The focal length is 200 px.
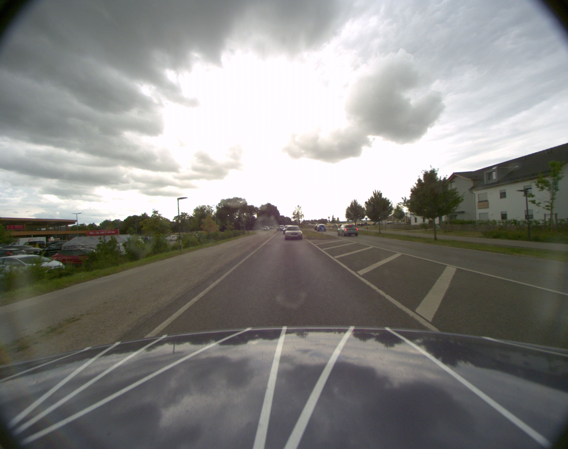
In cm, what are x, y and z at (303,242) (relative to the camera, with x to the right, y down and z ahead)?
(164, 142, 1764)

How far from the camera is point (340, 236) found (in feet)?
82.6

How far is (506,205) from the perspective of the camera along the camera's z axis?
26018 millimetres

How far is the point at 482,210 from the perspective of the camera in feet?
95.9

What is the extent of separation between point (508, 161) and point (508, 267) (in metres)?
36.1

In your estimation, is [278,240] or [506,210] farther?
[506,210]

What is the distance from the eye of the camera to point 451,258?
869cm

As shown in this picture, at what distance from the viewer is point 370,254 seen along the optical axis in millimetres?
10379

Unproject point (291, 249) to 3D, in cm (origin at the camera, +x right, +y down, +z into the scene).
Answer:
(40, 151, 1303)

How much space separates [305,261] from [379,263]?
2997mm

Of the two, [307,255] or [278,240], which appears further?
[278,240]

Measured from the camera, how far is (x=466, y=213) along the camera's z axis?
1262 inches

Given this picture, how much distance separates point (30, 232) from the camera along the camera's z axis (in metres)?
51.1

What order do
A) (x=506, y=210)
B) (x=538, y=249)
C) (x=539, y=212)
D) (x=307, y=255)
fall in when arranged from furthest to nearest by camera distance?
(x=506, y=210) > (x=539, y=212) > (x=538, y=249) > (x=307, y=255)

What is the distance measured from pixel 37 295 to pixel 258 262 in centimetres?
688

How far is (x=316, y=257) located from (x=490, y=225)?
2771 centimetres

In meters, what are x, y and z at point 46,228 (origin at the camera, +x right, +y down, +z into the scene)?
(-73.95, 0.61, 61.72)

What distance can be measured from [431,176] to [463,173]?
67.4 ft

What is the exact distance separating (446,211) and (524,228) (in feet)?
31.5

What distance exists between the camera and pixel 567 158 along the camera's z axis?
21389 millimetres

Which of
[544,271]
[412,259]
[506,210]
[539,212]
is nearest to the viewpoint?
[544,271]

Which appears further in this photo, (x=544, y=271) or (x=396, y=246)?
(x=396, y=246)

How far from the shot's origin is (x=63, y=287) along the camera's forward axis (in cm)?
678
